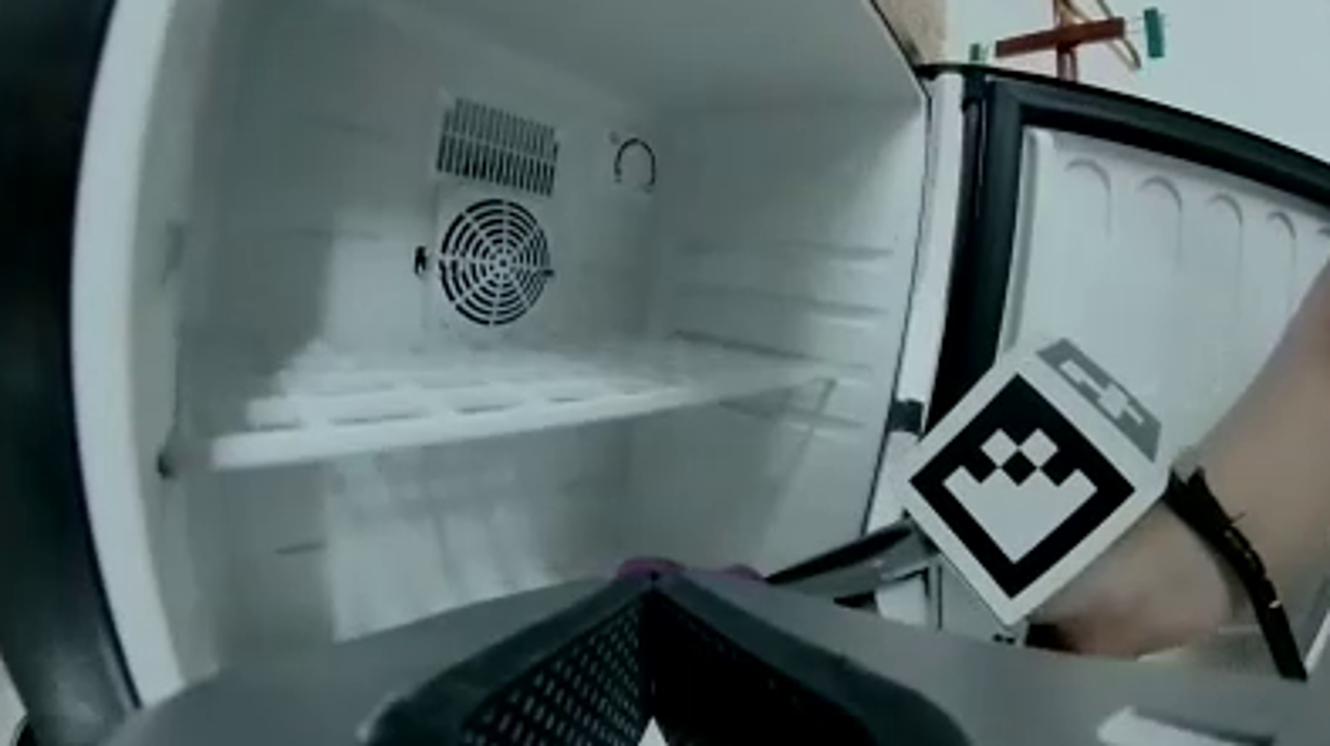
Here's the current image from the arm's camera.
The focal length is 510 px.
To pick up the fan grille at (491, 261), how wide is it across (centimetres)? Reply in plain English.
The real width of the fan grille at (491, 261) is roughly 8.0 cm.

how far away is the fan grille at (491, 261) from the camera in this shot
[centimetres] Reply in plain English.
From where the picture was taken, the fan grille at (491, 261) is about 31.3 cm away.

